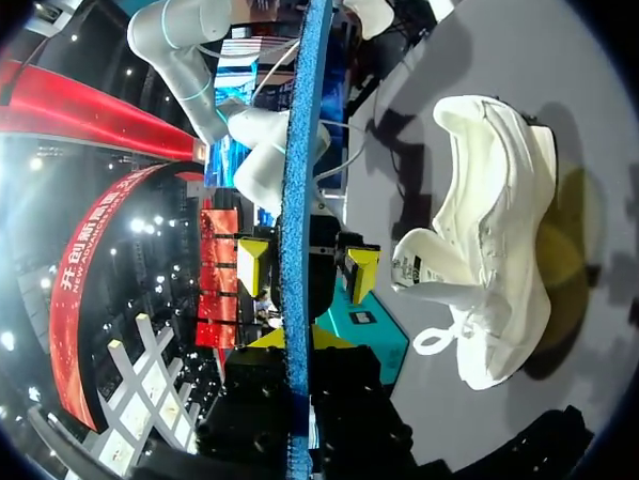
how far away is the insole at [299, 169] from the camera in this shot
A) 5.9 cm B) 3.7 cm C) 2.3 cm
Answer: A) 5.9 cm
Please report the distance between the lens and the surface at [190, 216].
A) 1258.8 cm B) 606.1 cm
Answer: B) 606.1 cm
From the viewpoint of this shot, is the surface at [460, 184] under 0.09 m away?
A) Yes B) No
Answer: B) No
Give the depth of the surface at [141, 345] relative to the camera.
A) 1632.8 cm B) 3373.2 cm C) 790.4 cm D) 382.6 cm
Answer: D) 382.6 cm
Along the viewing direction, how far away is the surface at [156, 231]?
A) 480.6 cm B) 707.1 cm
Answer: A) 480.6 cm
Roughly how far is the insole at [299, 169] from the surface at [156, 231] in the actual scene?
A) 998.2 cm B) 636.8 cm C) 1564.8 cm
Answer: B) 636.8 cm
